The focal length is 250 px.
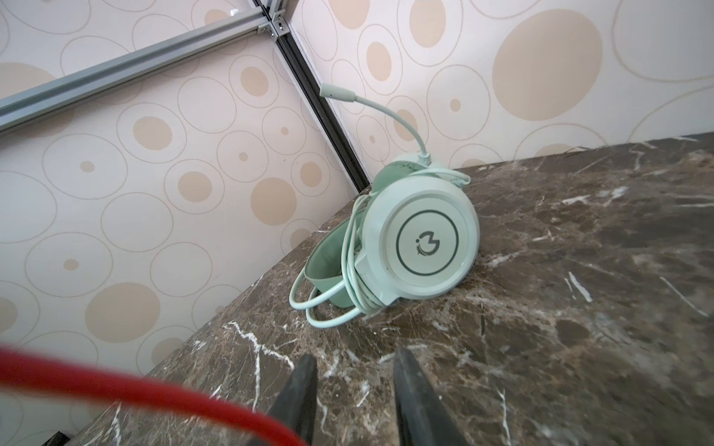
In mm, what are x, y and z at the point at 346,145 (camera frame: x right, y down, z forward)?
(-26, -181, 643)

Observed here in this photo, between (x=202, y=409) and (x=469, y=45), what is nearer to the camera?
(x=202, y=409)

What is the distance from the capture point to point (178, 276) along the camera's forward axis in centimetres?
50.4

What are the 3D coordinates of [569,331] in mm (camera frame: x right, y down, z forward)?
(127, 62, 149)

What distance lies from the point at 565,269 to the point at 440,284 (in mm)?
87

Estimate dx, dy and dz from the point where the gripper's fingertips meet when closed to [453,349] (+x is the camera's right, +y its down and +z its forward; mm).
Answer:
(70, 36, 84)

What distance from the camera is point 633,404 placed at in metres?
0.113

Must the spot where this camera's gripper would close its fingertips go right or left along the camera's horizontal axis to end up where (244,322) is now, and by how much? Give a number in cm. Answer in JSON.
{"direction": "left", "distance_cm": 17.2}

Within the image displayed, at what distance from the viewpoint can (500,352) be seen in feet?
0.524

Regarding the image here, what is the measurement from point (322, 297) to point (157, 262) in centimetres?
44.5

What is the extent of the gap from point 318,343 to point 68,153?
0.523 metres

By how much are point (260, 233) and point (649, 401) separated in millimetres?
588

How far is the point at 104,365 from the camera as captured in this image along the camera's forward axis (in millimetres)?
454

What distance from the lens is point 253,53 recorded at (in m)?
0.553

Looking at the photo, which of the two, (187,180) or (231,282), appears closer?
(187,180)

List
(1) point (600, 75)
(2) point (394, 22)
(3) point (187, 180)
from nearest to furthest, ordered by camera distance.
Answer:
(1) point (600, 75), (2) point (394, 22), (3) point (187, 180)

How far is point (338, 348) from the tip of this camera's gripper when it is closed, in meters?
0.158

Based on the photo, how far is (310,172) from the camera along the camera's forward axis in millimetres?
632

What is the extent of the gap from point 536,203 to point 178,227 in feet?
1.950

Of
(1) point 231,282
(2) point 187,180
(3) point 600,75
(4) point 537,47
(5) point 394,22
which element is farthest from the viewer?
(1) point 231,282

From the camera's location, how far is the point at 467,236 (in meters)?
0.203

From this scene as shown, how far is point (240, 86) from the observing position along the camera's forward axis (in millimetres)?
543

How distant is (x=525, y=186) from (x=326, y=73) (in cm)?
46.4

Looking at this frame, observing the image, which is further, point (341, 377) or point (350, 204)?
point (350, 204)

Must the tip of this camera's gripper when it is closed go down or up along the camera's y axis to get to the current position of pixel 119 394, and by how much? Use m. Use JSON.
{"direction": "up", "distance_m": 0.024}

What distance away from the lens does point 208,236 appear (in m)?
0.527

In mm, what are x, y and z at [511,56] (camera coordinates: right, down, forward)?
(183, -181, 294)
